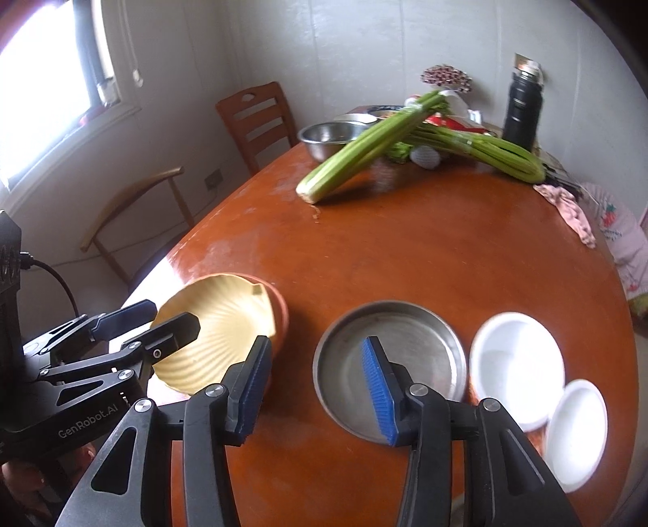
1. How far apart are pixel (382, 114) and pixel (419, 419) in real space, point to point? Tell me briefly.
The distance is about 781 millimetres.
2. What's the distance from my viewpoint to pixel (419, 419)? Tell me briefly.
64 millimetres from the camera.
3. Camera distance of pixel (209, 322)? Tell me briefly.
It's 264 millimetres away.
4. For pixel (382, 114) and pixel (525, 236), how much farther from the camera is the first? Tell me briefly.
It's 306 millimetres deeper.
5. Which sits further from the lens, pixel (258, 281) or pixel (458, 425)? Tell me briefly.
Pixel (258, 281) is deeper.
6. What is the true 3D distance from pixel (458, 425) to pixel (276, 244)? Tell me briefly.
It comes to 322 millimetres.
